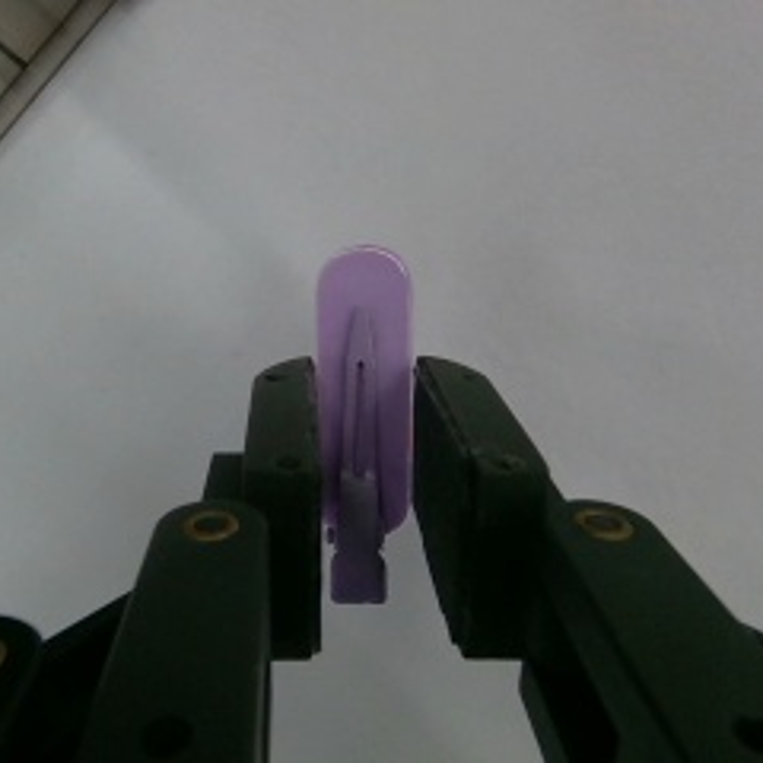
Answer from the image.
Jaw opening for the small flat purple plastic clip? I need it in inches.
0.5
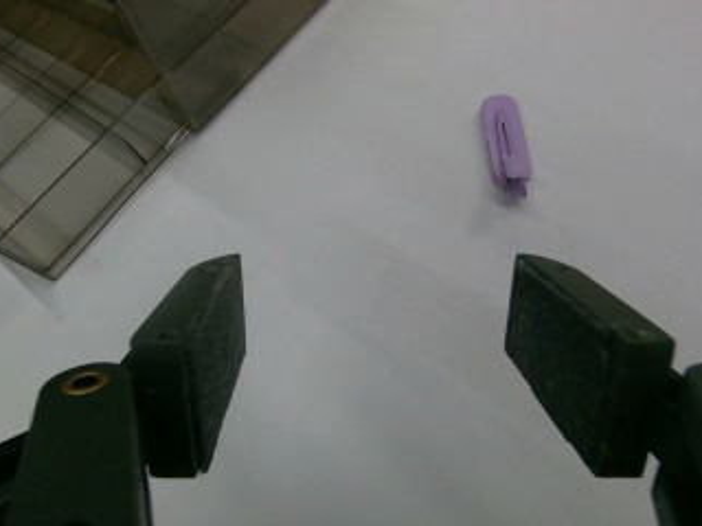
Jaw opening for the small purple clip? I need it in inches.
0.6
